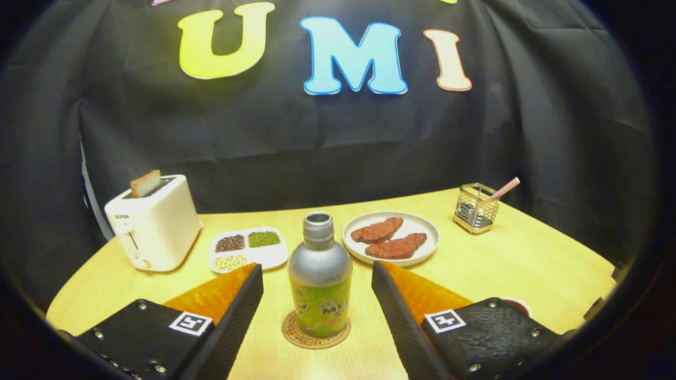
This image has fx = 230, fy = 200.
Operator: Measure the round coaster @ x=309, y=342 to pixel x=315, y=126, straight line. (Unit: m)
Robot: 0.557 meters
Operator: Depth reading at the round coaster @ x=309, y=342 in m?
Robot: 0.204 meters
Operator: Could you work out the distance between pixel x=258, y=20 and pixel x=325, y=288 in m?
Robot: 0.731 meters
Operator: Which lies at the greater depth: pixel x=487, y=223 or pixel x=361, y=55?
Robot: Pixel x=361, y=55
Operator: How far off is pixel x=315, y=126 from whoever took this picture in m?
Robot: 0.598 meters
Operator: Looking at this photo, what's the depth of pixel x=258, y=20 in m?
Robot: 0.454 meters
Operator: Depth of pixel x=325, y=288 from the viewer in m?
Robot: 0.168 meters
